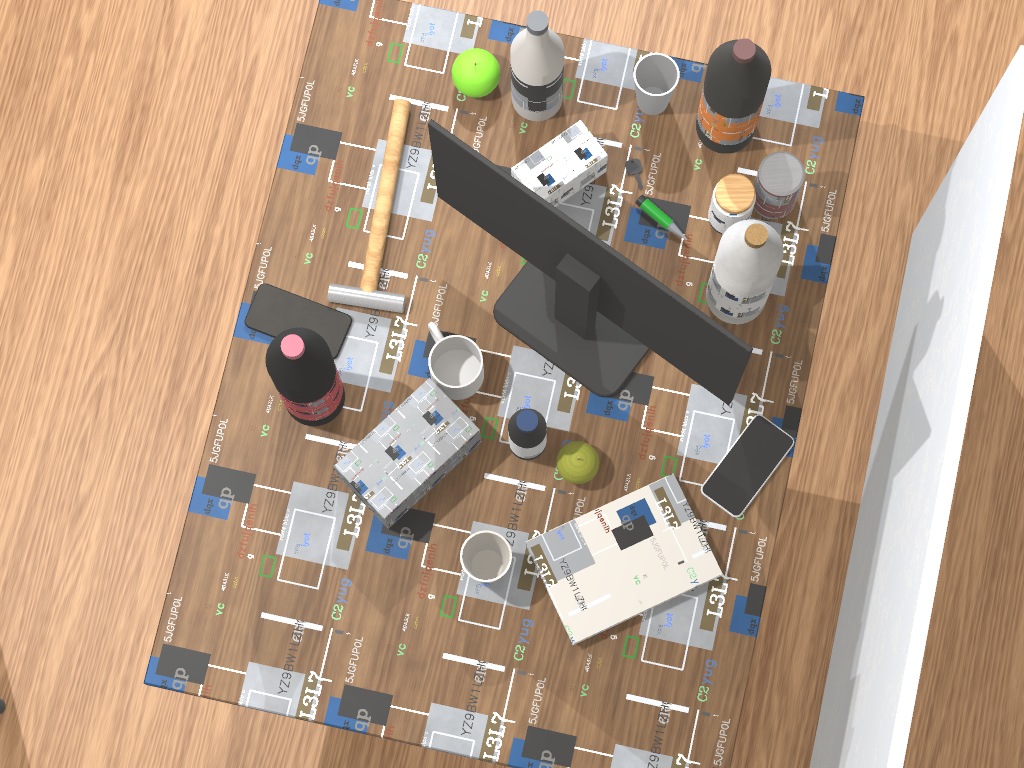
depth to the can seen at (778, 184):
320 centimeters
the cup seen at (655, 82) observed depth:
335 centimeters
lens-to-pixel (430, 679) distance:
318 centimeters
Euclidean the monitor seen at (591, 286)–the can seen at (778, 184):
37 centimeters
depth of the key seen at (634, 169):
333 centimeters
